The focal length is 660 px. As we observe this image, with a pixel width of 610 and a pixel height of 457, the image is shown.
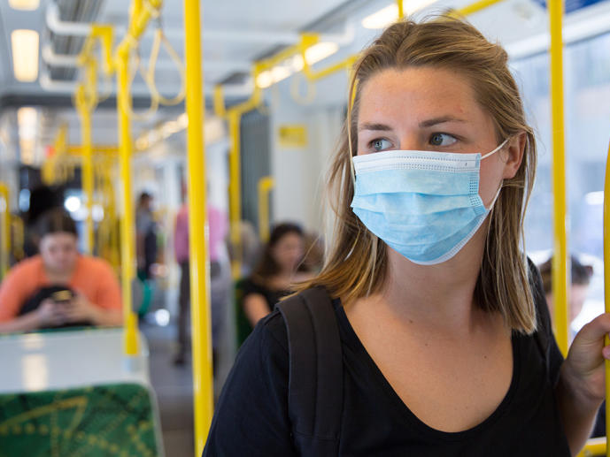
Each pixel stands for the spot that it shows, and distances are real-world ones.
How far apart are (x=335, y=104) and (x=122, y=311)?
15.5ft

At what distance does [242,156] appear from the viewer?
889cm

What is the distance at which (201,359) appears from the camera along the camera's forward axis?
1220 millimetres

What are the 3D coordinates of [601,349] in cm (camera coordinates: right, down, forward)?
(45, 18, 99)

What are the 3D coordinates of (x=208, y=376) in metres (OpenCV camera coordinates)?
(-0.18, 0.28, 1.23)

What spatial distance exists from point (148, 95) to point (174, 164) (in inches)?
305

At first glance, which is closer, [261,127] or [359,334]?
[359,334]

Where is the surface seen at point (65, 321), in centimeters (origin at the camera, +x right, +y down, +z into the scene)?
(-120, 47, 328)

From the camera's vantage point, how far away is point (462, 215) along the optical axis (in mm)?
973

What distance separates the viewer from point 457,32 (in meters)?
1.01

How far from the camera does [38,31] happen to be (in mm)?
5000

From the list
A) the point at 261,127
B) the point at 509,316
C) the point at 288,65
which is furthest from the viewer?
the point at 261,127

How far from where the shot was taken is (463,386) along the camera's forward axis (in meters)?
1.01

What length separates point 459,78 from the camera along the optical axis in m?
0.96

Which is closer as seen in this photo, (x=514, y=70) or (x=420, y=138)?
(x=420, y=138)

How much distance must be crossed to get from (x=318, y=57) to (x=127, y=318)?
281 cm

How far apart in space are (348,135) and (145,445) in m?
1.20

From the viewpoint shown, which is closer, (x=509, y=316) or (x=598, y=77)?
(x=509, y=316)

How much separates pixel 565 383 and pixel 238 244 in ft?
17.8

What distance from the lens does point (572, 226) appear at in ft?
13.6

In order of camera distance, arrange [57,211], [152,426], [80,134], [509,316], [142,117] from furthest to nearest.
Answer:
1. [80,134]
2. [57,211]
3. [142,117]
4. [152,426]
5. [509,316]

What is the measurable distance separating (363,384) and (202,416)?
1.46ft

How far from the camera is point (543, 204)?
4452 millimetres
